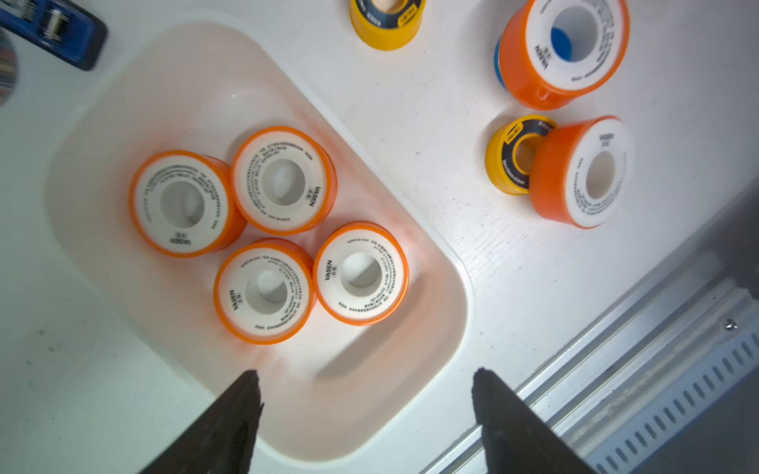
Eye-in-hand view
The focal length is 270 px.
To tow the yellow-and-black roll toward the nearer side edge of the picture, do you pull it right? Yes
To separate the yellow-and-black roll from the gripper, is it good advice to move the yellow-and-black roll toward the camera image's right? Yes
